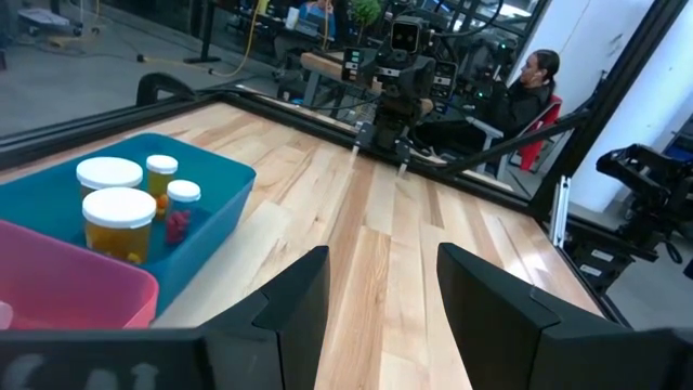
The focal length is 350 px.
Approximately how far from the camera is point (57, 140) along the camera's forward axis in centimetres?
40.5

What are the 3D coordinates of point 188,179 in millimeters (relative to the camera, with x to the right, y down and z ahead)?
(-176, -22, 384)

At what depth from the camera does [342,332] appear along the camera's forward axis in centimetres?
31.2

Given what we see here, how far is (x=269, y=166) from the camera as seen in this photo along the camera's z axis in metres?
0.561

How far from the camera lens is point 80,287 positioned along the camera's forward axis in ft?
0.728

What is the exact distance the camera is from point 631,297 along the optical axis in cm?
244.6

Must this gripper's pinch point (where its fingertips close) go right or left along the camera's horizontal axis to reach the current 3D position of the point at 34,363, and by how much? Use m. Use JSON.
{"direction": "left", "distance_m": 0.043}

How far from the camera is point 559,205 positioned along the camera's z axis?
712mm

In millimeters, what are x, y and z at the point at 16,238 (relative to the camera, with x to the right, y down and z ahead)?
(-203, 24, 212)

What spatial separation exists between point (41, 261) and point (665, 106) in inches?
174.15

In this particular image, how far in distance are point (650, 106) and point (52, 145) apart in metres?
4.371

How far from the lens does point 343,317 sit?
0.326 meters

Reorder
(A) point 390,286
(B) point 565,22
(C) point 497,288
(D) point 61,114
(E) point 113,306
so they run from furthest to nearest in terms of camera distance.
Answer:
(B) point 565,22 → (D) point 61,114 → (A) point 390,286 → (E) point 113,306 → (C) point 497,288

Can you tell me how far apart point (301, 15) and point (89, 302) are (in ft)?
12.715

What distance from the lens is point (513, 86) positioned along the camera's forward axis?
2170mm

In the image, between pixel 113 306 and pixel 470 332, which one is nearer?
pixel 470 332

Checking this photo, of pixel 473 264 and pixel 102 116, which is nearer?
pixel 473 264

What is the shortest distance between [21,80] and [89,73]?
569mm

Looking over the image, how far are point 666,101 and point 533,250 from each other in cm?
381.0

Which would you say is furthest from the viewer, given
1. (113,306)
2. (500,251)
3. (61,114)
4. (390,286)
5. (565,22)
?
(565,22)

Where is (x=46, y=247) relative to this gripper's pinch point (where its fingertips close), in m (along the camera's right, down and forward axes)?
(-0.196, 0.011, 0.103)

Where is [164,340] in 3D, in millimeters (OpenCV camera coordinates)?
(-19, 14, 35)

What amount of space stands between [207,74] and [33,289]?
392.7 centimetres

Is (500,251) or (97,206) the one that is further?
(500,251)

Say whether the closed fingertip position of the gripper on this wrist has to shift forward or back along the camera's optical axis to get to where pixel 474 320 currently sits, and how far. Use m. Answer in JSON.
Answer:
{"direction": "back", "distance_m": 0.030}

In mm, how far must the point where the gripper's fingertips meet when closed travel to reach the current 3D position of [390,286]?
293

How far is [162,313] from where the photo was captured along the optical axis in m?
0.273
